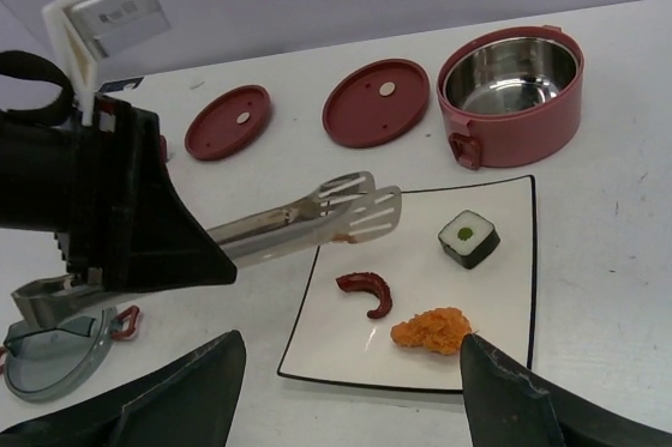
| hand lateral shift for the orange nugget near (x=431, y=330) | Right by 0.053 m |
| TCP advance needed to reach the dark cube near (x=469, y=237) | 0.223 m |
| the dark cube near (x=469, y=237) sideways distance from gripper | Right by 0.093 m |
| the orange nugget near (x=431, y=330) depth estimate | 0.371 m |
